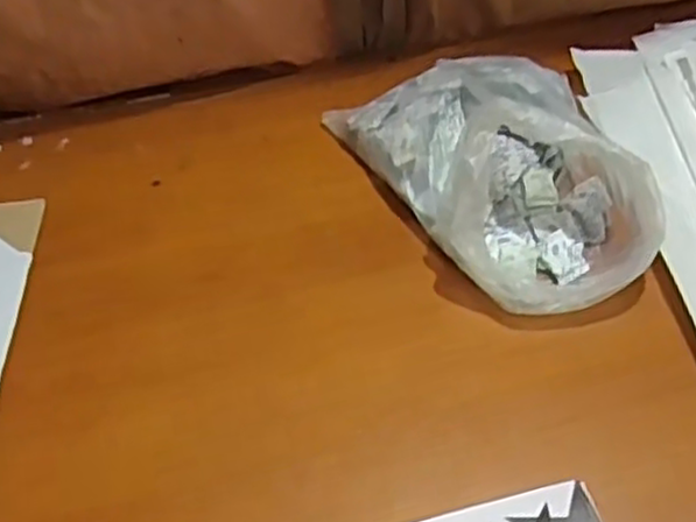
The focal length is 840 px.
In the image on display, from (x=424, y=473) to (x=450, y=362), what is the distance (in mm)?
85

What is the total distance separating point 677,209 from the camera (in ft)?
2.205

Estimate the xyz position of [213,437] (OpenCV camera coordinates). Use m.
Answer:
(-0.089, 0.118, 0.562)

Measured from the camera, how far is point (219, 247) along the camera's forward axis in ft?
2.206

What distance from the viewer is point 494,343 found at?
1.973 ft

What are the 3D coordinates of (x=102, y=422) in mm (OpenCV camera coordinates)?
(-167, 110, 576)

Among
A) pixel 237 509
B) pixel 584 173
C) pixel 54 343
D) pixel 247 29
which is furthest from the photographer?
pixel 247 29

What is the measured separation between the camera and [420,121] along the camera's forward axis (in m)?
0.691

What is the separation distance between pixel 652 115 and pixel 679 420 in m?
0.297

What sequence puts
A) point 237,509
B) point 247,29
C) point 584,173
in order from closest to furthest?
point 237,509 → point 584,173 → point 247,29

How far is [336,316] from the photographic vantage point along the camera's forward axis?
62.9cm

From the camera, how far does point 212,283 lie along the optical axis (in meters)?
0.647

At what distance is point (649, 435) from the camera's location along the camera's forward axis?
55.7 cm

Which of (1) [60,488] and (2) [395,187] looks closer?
(1) [60,488]

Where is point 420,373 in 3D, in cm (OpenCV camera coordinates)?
(5.1, 7.9, 59.3)

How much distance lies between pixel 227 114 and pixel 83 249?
0.627ft

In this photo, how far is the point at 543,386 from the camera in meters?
0.575

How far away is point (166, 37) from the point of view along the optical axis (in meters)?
0.732

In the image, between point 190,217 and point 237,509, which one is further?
point 190,217

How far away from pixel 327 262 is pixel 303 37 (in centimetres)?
24.7

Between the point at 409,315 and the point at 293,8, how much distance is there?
308mm

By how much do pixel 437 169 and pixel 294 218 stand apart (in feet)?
0.406

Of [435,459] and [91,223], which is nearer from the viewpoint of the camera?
[435,459]
